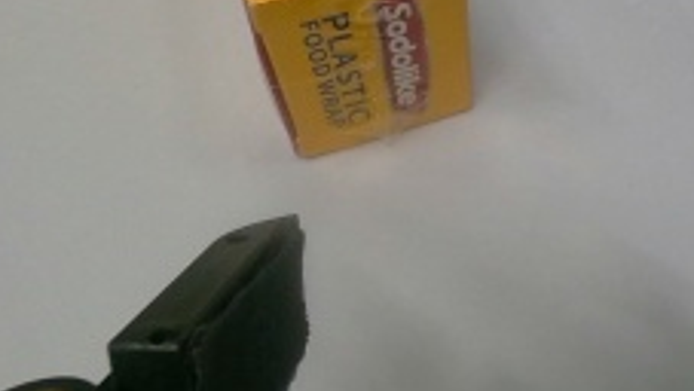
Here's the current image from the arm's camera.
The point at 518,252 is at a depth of 163 mm.
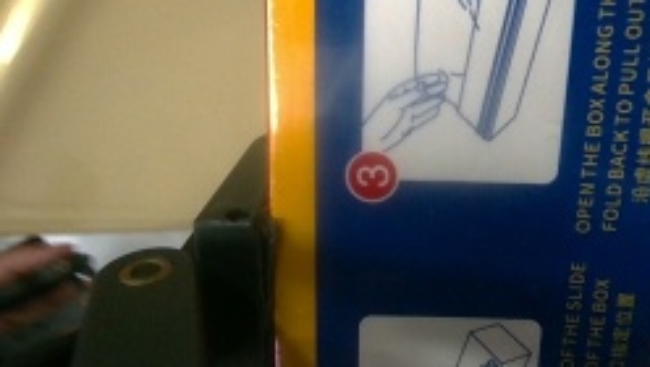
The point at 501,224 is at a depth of 71 mm.
